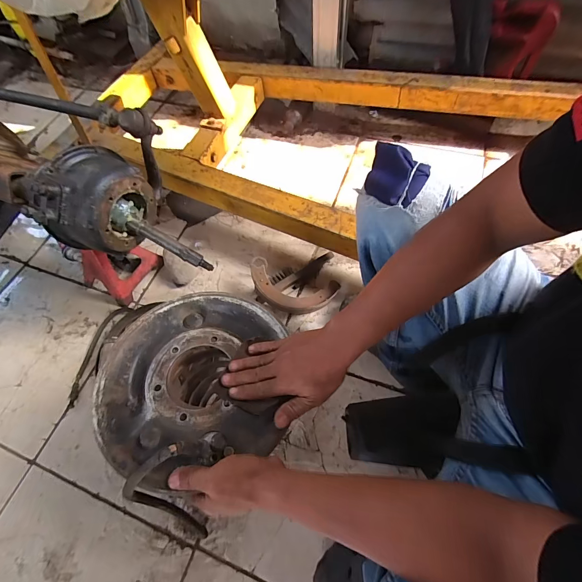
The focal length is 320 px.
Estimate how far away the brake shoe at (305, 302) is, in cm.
82.0
